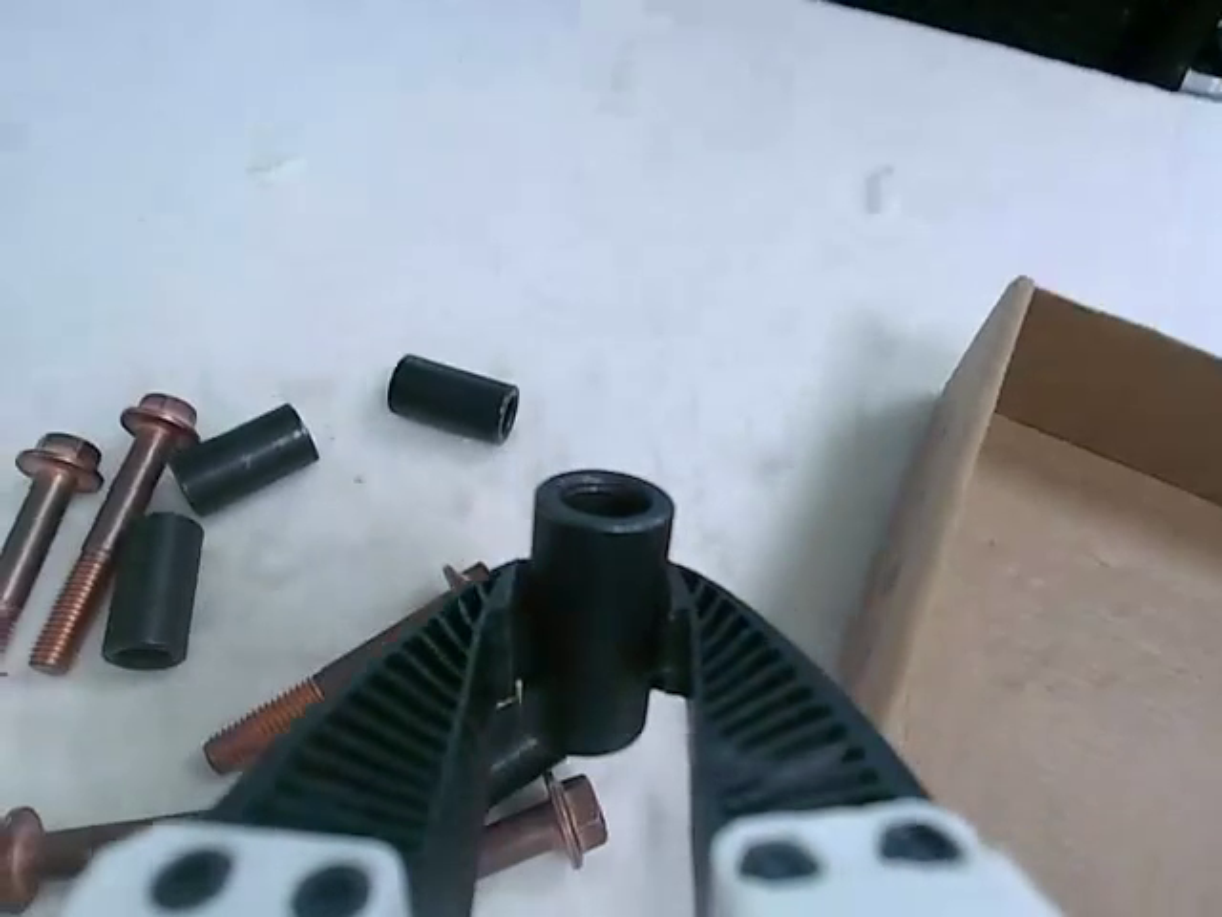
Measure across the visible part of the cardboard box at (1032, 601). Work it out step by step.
Physical span ≈ 14.9 cm
Opposite edges: (1032, 285), (1032, 874)
Span in pixels = 874 − 285 = 589 px
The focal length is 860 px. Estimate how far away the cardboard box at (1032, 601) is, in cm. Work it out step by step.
Distance from the camera = focal length × physical span / span in pixels = 860 × 14.9 / 589 = 21.8 cm
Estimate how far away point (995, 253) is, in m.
0.320
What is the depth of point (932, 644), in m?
0.231
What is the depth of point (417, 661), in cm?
10.7
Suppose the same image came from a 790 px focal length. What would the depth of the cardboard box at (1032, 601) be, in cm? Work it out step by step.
Distance from the camera = focal length × physical span / span in pixels = 790 × 14.9 / 589 = 20.0 cm
